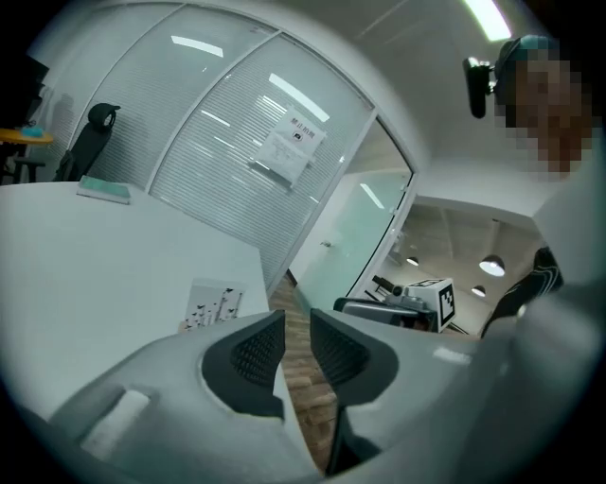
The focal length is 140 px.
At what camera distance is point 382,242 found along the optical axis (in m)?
1.507

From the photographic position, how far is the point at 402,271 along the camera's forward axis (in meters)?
5.047

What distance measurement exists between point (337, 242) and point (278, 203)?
1303mm

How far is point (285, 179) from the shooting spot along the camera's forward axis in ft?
3.052

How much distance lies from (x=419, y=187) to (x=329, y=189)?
55.71 inches

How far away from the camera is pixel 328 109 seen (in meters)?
0.867

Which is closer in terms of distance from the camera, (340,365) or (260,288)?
(340,365)

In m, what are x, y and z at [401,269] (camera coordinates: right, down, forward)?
(4.102, 1.201, 5.090)

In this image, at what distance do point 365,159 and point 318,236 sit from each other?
62.03 inches

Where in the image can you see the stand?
[211, 305]

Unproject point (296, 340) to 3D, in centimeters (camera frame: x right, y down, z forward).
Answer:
(-5.0, 107.8, 135.0)

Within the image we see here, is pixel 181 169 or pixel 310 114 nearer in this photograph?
pixel 181 169

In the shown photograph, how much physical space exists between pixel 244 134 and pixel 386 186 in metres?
1.801

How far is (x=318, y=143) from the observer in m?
0.919

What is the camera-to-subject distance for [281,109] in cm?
77.2

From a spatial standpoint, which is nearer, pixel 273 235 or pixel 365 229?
pixel 273 235

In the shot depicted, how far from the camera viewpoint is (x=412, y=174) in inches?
57.35

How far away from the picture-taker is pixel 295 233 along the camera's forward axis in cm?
108.0
